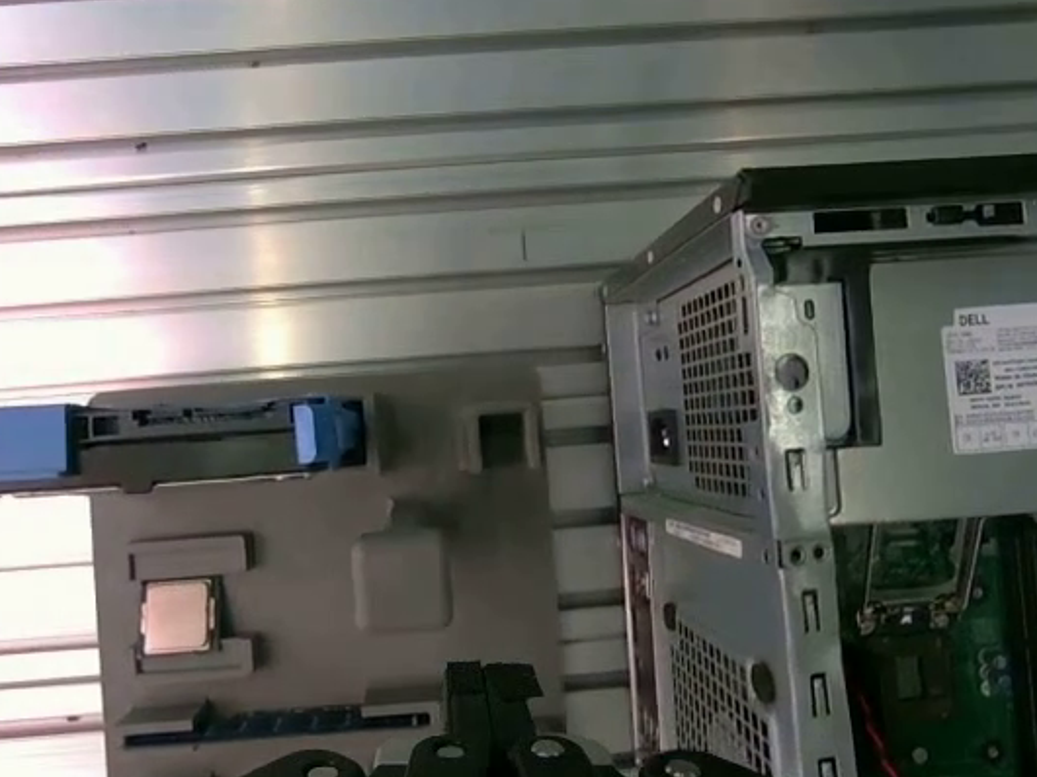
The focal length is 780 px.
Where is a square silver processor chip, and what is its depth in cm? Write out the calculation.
Position in the image: (176, 612)
Edge pixels: (175, 580), (180, 652)
Apparent span = √((180 - 175)² + (652 - 580)²) = 72 px
Actual span ≈ 3.2 cm
Depth = focal length × actual span / apparent span = 780 × 3.2 / 72 = 34.7 cm
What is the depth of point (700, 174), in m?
0.39
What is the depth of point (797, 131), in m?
0.39
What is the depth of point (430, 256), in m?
0.38
